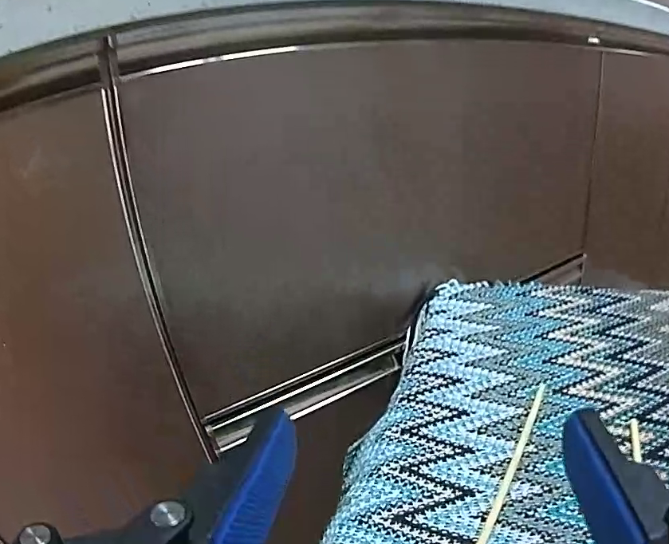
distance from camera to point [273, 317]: 43.3 cm.
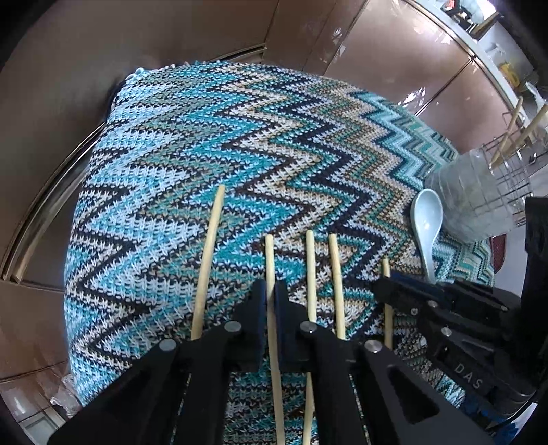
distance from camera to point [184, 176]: 13.0 cm.
